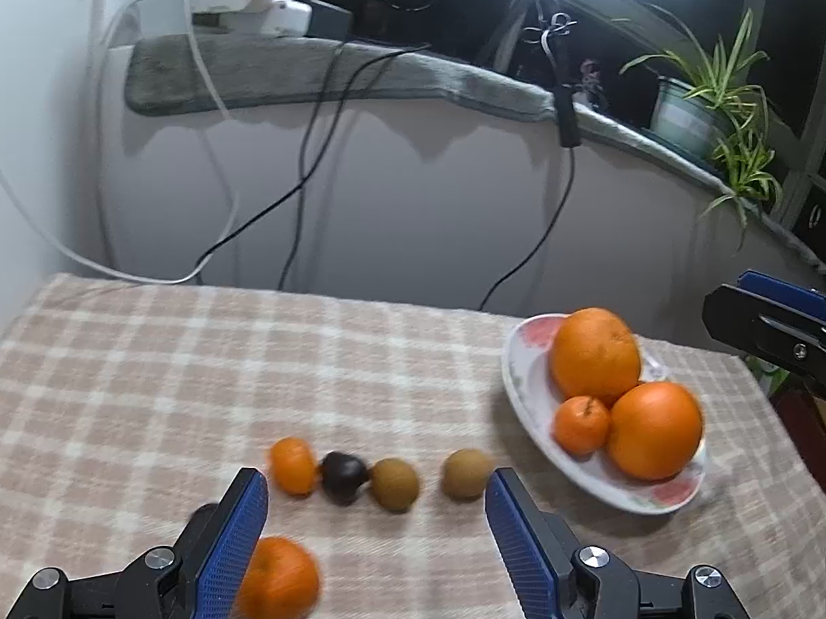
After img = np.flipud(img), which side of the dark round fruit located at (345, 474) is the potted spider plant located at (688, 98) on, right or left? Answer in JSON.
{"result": "right"}

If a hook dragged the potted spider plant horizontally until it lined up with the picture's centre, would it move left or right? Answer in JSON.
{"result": "left"}

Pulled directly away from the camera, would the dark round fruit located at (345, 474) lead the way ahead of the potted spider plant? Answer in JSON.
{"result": "no"}

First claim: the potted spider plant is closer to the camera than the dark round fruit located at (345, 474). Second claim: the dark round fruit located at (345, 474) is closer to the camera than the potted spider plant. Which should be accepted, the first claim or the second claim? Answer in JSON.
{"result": "the second claim"}

